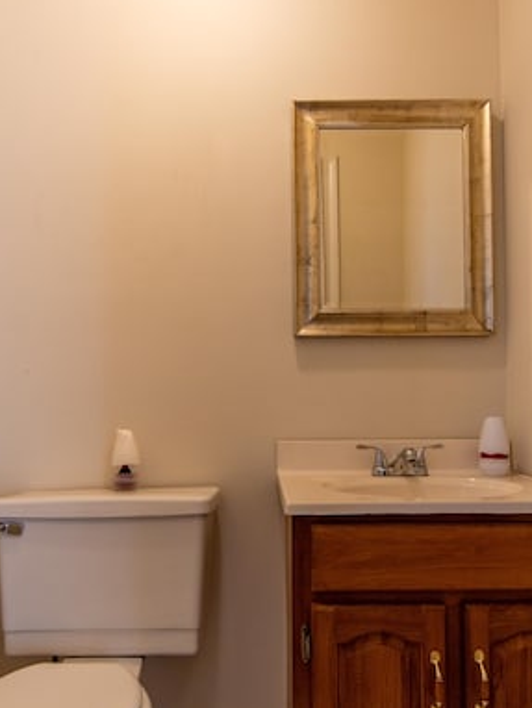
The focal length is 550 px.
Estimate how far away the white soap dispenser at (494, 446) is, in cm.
142.5
